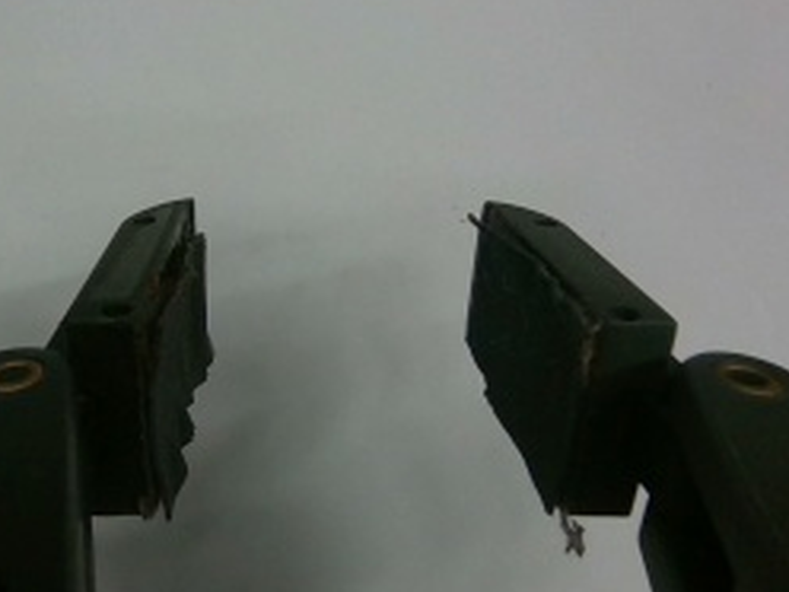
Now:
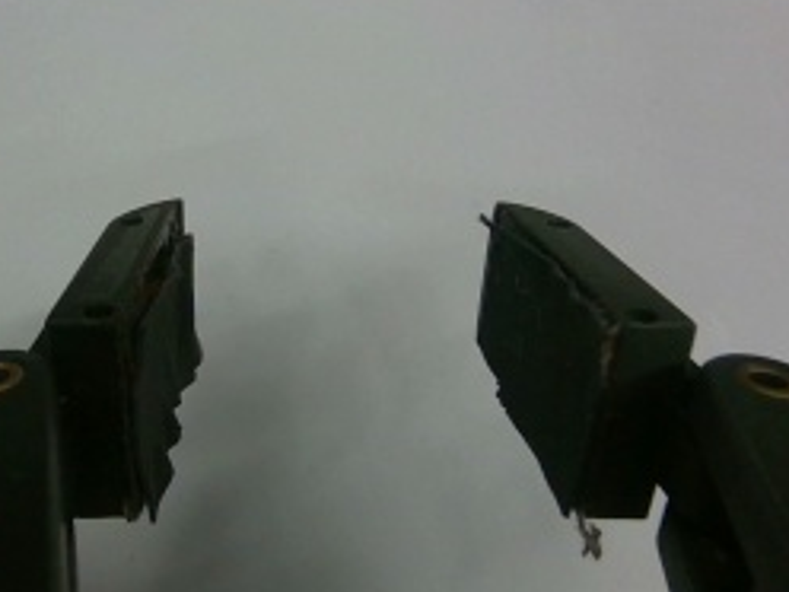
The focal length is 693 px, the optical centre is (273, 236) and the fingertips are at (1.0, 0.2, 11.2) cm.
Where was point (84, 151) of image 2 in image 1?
[98, 118]
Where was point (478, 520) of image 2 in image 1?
[467, 507]
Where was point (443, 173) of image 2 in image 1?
[458, 157]
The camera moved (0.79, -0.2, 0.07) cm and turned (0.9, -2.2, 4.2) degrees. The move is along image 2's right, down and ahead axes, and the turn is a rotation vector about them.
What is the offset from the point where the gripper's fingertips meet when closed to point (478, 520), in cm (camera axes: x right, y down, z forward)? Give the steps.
Match in image 1: (467, 507)
Lens distortion: small
Corrected for the turn = (467, 507) rotated by (-0.9, 2.2, -4.2) degrees = (518, 507)
Parallax in x = 518 - 478 = 40 px
Pixels from centre = 518 - 273 = 245 px
Depth = (focal length * move right - pixels from centre * move ahead) / parallax = (693 * 0.79 - 245 * 0.07) / 40 = (547.47 - 17.15) / 40 = 530.32 / 40 = 13.3 cm
Right of the camera = (x - centre x) * depth / focal length = (478 - 273) * 13.3 / 693 = 3.9 cm
Down from the camera = (y - centre y) * depth / focal length = (520 - 236) * 13.3 / 693 = 5.5 cm
Offset = (right, down, depth) - fingertips = (3.9, 5.5, 13.3) - (1.0, 0.2, 11.2) = (2.9, 5.3, 2.1) cm
Between the fingers? no
